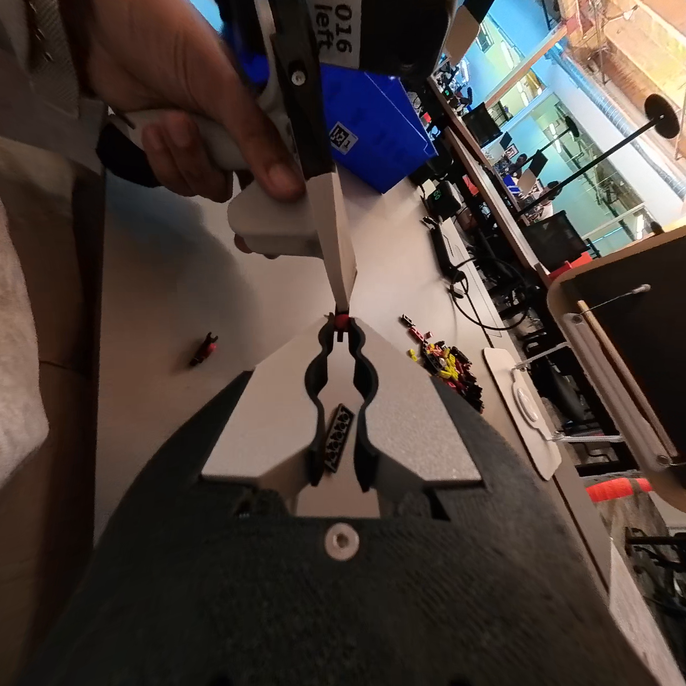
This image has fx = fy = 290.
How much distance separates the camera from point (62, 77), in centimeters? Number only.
13.8

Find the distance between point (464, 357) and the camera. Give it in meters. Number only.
0.410

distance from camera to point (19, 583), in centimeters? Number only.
9.6

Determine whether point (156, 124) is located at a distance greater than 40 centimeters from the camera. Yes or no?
No

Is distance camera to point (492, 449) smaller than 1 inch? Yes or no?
No

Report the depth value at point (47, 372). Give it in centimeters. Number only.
12.6

